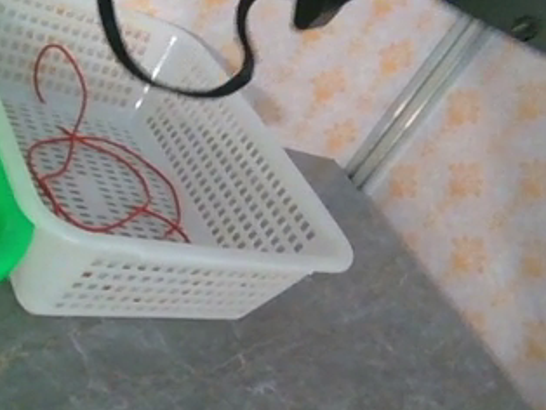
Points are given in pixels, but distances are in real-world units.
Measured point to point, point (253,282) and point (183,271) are 7 centimeters apart.
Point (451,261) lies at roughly 89 centimeters from the camera.
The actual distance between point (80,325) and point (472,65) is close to 65 centimeters.
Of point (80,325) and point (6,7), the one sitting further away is point (6,7).
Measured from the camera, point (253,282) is 48 centimeters away.
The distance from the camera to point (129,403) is 43 centimeters.
